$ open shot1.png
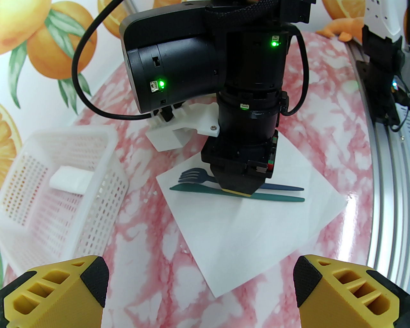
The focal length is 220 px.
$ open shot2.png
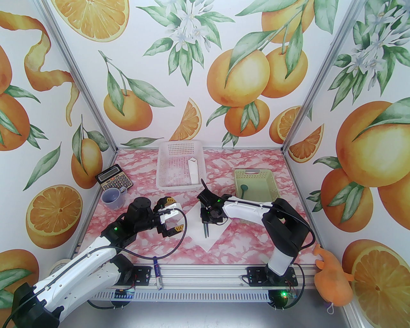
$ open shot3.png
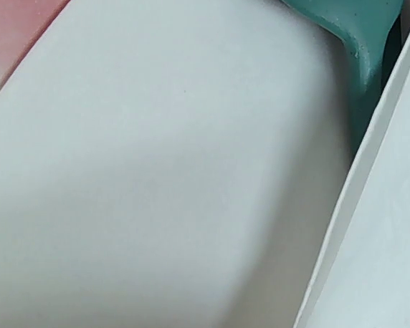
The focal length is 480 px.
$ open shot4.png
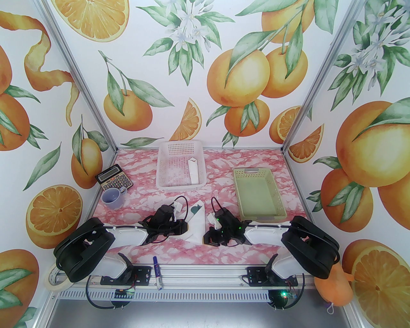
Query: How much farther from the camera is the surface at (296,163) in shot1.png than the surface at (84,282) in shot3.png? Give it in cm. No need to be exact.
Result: 21cm
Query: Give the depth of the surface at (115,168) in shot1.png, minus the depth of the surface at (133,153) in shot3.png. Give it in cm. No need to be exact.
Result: 21cm
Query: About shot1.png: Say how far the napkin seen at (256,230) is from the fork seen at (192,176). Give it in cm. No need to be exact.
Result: roughly 12cm
